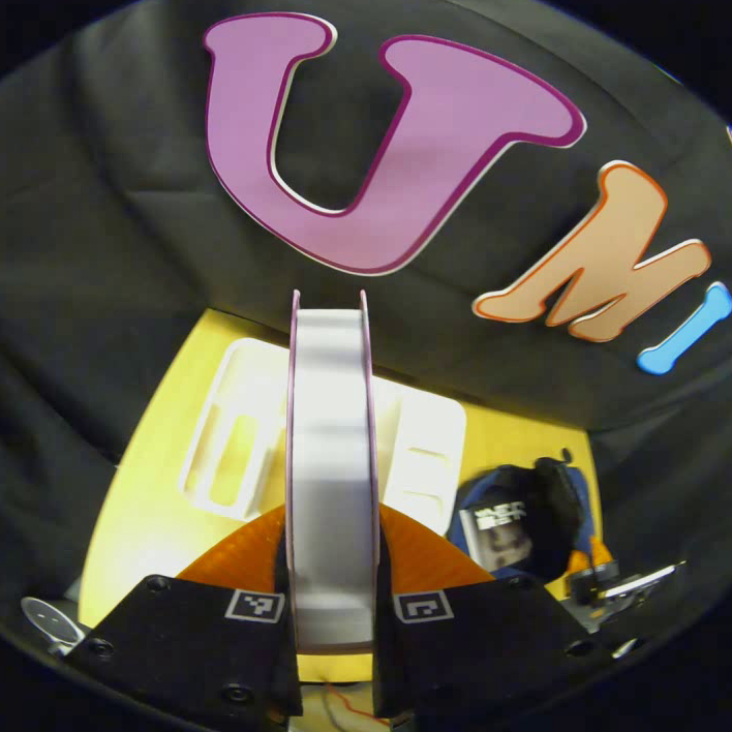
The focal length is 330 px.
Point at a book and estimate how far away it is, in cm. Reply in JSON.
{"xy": [334, 474], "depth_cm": 11.4}
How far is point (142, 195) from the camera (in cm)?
28.5
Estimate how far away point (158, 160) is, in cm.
24.5
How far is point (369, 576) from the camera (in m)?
0.093
